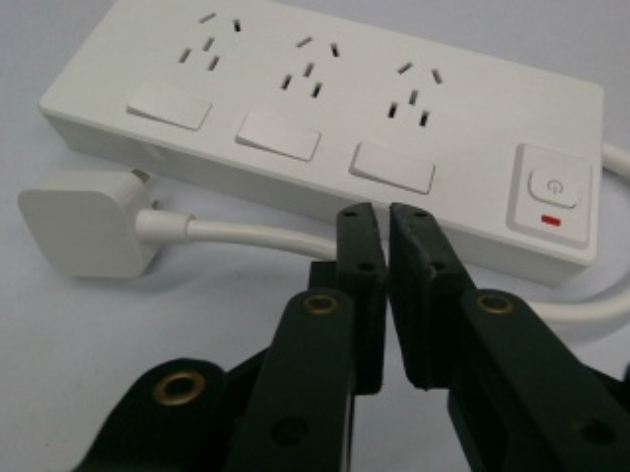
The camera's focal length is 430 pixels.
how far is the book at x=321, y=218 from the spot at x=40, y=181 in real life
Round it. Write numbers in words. not in view
Where in the image can you see the power strip? x=329, y=118
Guess how far the spot at x=91, y=400 is from the lens. Round it. Write numbers in words. six inches
Estimate the true distance between the spot at x=180, y=81 and the spot at x=438, y=400. Round it. Write numbers in words. six inches
